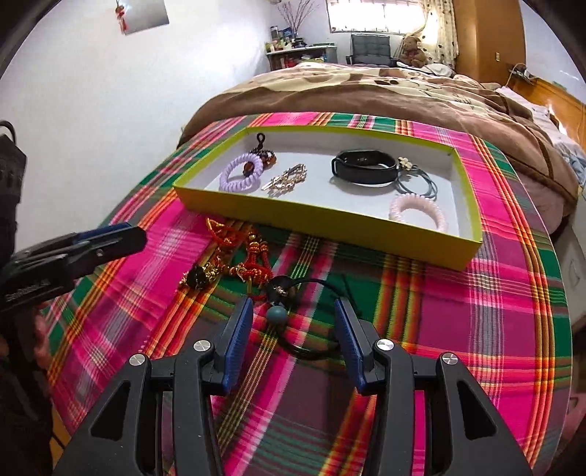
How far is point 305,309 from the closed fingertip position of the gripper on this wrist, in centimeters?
1.3

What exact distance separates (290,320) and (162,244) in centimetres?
15.4

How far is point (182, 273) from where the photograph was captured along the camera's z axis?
17.4 cm

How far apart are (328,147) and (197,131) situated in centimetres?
73.8

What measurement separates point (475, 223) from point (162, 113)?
1729 millimetres

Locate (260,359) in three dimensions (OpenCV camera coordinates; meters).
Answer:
(-0.018, 0.068, 0.121)

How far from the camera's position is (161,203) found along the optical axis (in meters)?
0.26

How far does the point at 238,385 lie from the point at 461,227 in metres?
0.20

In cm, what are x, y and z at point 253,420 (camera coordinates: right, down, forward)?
(-2.1, 9.7, 9.7)

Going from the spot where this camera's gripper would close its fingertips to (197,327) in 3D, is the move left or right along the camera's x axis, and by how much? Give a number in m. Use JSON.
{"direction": "left", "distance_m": 0.066}

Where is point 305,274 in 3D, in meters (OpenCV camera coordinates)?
(0.010, 0.020, 0.156)

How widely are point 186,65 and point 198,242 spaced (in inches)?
72.10

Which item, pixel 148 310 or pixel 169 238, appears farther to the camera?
pixel 169 238

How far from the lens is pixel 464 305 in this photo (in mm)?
116

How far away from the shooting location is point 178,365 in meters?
0.06

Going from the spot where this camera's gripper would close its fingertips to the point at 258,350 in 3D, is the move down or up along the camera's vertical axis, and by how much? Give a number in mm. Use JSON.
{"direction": "down", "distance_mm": 27}

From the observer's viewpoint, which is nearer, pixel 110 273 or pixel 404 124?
pixel 110 273

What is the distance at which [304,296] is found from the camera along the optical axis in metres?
0.14

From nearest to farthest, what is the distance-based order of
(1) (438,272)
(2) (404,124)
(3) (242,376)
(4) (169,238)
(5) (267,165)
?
(3) (242,376) < (1) (438,272) < (4) (169,238) < (5) (267,165) < (2) (404,124)

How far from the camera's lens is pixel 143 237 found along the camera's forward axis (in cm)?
13.4

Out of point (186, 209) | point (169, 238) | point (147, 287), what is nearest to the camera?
point (147, 287)

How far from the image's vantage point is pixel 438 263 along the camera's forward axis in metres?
0.14

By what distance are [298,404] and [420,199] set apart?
0.18 m

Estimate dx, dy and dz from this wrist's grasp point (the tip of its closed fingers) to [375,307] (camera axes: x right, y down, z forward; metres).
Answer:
(0.052, 0.002, 0.002)

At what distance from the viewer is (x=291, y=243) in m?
0.18

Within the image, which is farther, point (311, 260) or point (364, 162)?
point (364, 162)

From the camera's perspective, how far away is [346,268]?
15.4 centimetres
